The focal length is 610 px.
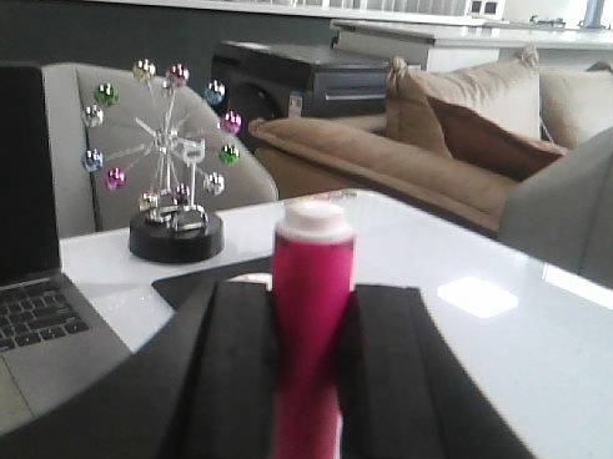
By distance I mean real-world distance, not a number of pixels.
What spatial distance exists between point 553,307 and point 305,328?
609 millimetres

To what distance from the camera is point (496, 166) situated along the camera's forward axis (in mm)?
1383

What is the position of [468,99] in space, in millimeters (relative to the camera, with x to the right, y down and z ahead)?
(482, -387, 1797)

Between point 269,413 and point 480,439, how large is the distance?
1.06 inches

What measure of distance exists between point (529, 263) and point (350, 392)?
713 mm

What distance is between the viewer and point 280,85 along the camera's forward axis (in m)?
1.964

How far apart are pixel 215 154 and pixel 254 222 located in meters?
0.167

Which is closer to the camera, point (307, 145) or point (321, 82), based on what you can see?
point (307, 145)

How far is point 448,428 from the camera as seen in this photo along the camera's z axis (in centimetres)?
7.9

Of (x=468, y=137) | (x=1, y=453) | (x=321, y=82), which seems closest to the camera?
(x=1, y=453)

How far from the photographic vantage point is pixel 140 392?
80 millimetres

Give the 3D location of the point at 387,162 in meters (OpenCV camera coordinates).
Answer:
(0.193, -0.159, 1.443)

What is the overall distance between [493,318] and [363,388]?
1.867 ft

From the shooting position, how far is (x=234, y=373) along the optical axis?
0.090 meters

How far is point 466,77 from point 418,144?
1.098 ft

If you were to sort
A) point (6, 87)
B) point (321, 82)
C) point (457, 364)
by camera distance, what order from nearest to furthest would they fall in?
point (457, 364)
point (6, 87)
point (321, 82)

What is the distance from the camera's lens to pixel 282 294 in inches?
4.29

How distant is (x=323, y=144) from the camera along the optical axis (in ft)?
5.174

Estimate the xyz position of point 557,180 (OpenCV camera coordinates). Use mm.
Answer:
(408, -81, 994)

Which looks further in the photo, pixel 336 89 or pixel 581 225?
pixel 336 89

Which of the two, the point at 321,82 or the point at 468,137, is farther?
the point at 321,82

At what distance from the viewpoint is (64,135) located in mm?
841

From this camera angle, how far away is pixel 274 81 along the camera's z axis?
6.518 ft
